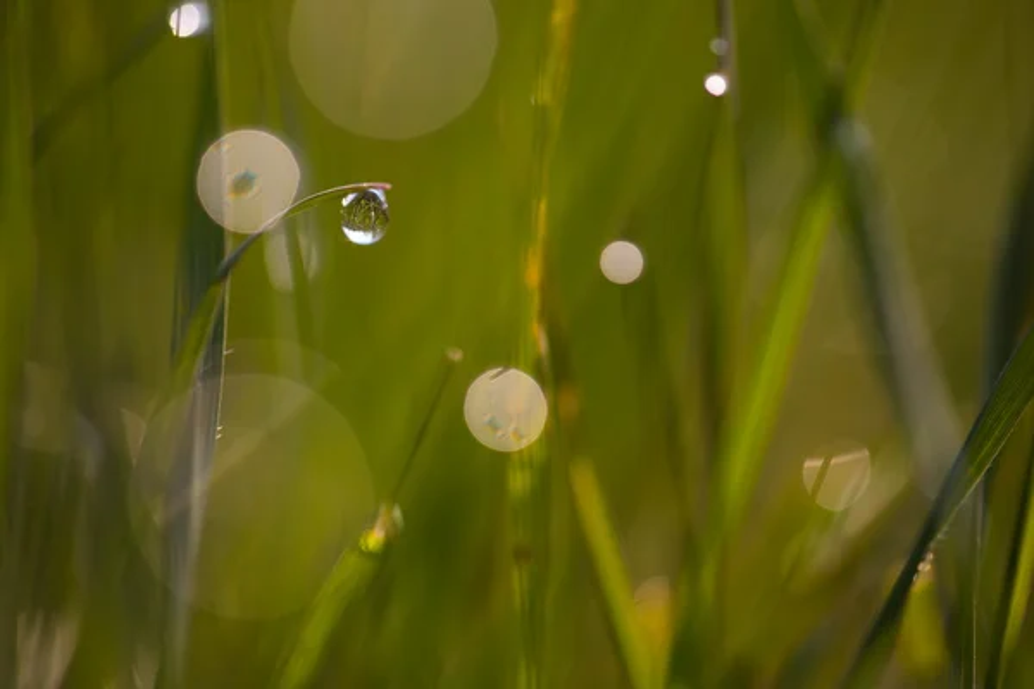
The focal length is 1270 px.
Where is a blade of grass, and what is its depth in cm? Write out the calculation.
Position in the image: (895, 310)
Endpoints: (843, 128), (940, 476)
Size in pixels = sqrt((940 - 843)^2 + (476 - 128)^2) = 361 px
Actual size: about 3.1 cm
Distance from the camera = focal length * actual size / size in pixels = 1270 * 3.1 / 361 = 10.9 cm
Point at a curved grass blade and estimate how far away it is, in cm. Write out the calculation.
Position in the image: (774, 347)
Endpoints: (722, 526), (829, 157)
Size in pixels = sqrt((829 - 722)^2 + (526 - 157)^2) = 384 px
Actual size: about 2.9 cm
Distance from the camera = focal length * actual size / size in pixels = 1270 * 2.9 / 384 = 9.6 cm
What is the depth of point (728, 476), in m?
0.097
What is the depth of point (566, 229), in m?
0.121
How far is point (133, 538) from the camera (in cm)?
10.3
